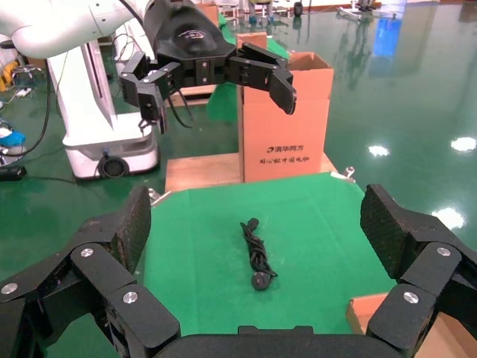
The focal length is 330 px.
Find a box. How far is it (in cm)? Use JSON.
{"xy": [280, 137], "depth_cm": 145.6}
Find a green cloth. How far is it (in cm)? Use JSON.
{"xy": [304, 207], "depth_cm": 85.3}
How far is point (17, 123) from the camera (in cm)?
272.9
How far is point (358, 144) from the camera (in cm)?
226.1
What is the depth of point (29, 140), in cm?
246.6
